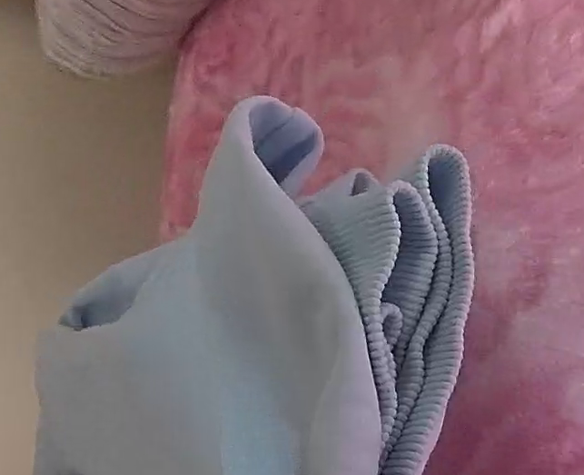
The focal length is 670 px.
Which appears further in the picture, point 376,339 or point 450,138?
point 450,138

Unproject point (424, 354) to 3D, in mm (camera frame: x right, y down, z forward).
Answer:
(28, 25, 141)

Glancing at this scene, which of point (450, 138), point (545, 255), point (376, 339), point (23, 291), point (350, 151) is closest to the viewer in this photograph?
point (376, 339)

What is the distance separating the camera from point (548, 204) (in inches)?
8.66

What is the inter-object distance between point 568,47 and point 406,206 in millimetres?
128

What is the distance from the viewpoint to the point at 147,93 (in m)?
1.595

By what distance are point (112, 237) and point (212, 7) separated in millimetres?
966

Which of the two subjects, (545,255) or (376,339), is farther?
(545,255)

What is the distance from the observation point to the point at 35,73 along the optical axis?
4.737 feet

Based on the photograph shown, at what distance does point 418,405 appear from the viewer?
0.443 ft

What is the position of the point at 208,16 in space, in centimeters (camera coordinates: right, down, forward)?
(-7.0, -18.3, 53.6)

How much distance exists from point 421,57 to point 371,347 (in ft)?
0.664

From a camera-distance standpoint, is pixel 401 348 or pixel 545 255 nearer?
pixel 401 348

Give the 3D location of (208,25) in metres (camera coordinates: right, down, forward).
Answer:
(-0.070, -0.174, 0.532)

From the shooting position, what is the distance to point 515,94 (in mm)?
247

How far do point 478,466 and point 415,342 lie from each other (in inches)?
3.96

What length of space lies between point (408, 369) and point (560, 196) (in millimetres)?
111

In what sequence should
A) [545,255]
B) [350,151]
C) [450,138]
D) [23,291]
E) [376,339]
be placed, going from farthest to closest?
[23,291], [350,151], [450,138], [545,255], [376,339]

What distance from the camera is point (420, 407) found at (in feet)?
0.440

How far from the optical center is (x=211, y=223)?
17.2cm

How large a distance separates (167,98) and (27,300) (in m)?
0.612

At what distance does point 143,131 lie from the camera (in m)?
1.558

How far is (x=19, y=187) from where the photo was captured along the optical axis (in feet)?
4.415
